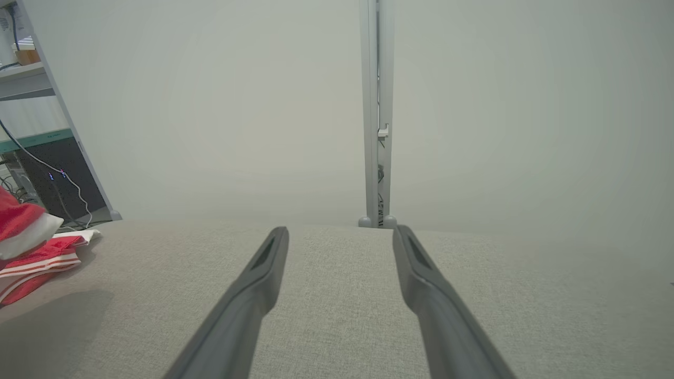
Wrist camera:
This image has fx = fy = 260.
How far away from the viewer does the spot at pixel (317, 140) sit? 69.7 centimetres
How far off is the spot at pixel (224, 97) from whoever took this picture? 69.7 centimetres
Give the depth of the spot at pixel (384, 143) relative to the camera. 67.5 centimetres
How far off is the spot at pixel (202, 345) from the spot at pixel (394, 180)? 69.2 centimetres
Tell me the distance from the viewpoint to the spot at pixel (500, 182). 64.9 centimetres
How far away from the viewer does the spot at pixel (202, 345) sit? 5.8 centimetres
